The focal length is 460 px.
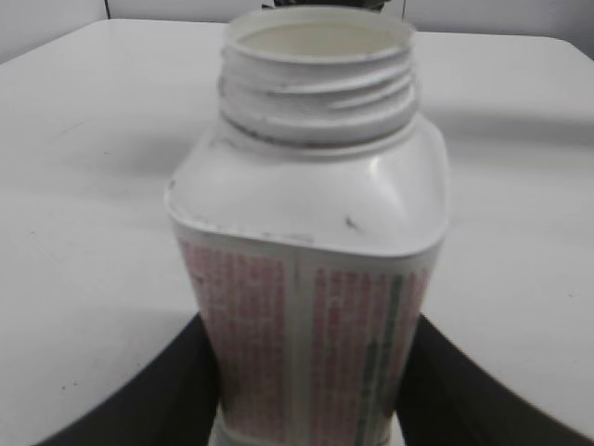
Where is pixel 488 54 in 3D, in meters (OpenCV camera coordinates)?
(0.194, -0.155, 0.466)

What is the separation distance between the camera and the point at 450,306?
0.613ft

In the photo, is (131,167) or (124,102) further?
(124,102)

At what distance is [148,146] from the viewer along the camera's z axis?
0.30 meters

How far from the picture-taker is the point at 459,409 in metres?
0.07

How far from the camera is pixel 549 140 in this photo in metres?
0.31

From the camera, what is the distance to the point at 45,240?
0.22 m

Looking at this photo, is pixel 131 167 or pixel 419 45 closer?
pixel 131 167

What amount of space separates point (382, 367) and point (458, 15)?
52.7cm

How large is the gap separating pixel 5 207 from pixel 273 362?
8.53 inches

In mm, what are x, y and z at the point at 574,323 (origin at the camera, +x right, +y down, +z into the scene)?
(108, 45, 180)

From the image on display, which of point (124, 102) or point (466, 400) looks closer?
point (466, 400)

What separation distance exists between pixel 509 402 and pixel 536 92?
369 millimetres

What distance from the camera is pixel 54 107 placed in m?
0.35

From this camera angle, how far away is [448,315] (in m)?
0.18

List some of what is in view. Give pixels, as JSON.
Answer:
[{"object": "bottle", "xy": [312, 213]}]

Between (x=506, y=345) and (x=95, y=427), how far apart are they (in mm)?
149

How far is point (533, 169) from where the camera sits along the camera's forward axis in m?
0.28
